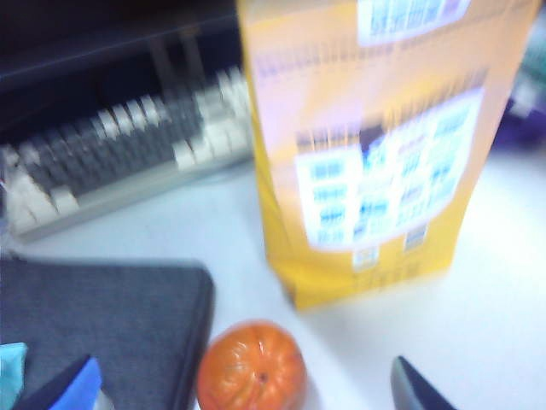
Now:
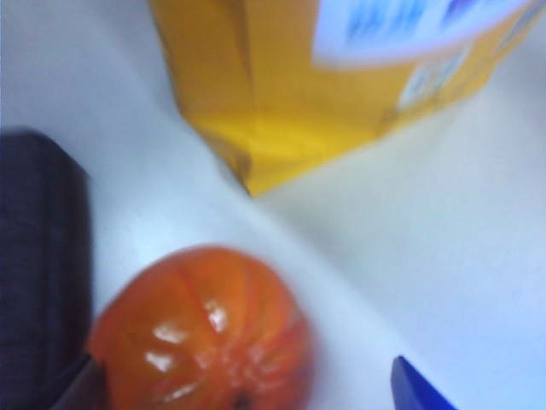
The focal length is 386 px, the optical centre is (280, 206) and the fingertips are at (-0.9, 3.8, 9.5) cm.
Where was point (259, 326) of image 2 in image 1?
[278, 352]
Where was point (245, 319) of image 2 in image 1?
[272, 347]
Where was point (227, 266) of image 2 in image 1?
[270, 328]
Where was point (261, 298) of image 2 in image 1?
[280, 341]
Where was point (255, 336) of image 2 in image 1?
[275, 355]
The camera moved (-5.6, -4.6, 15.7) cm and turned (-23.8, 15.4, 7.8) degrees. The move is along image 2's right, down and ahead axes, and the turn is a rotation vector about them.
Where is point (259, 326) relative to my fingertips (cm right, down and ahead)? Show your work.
Match in image 1: (278, 352)
Lens distortion: small
Without the rotation = (278, 352) rotated by (23.8, -15.4, -7.8) degrees = (183, 193)
Shift in y = 193 - 326 = -133 px
Pixels from centre = 193 - 206 = -13 px
Depth = (focal length * move down - pixels from centre * move ahead) / shift = (386 * (-4.6) - (-13) * 15.7) / (-133) = (-1775.6 - (-204.1)) / (-133) = -1571.5 / (-133) = 11.8 cm
Right of the camera = (x - centre x) * depth / focal length = (259 - 280) * 11.8 / 386 = -0.6 cm
Down from the camera = (y - centre y) * depth / focal length = (326 - 206) * 11.8 / 386 = 3.7 cm
From the fingertips = (right, down, depth) - fingertips = (-0.6, 3.7, 11.8) - (-0.9, 3.8, 9.5) = (0.3, -0.1, 2.3) cm
Between the fingers? no
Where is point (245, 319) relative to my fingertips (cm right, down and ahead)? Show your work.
Match in image 1: (272, 347)
Lens distortion: small
Without the rotation = (272, 347) rotated by (23.8, -15.4, -7.8) degrees = (176, 189)
Shift in y = 189 - 319 = -130 px
Pixels from centre = 189 - 206 = -17 px
Depth = (focal length * move down - pixels from centre * move ahead) / shift = (386 * (-4.6) - (-17) * 15.7) / (-130) = (-1775.6 - (-266.9)) / (-130) = -1508.7 / (-130) = 11.6 cm
Right of the camera = (x - centre x) * depth / focal length = (245 - 280) * 11.6 / 386 = -1.1 cm
Down from the camera = (y - centre y) * depth / focal length = (319 - 206) * 11.6 / 386 = 3.4 cm
From the fingertips = (right, down, depth) - fingertips = (-1.1, 3.4, 11.6) - (-0.9, 3.8, 9.5) = (-0.2, -0.4, 2.1) cm
Between the fingers? no
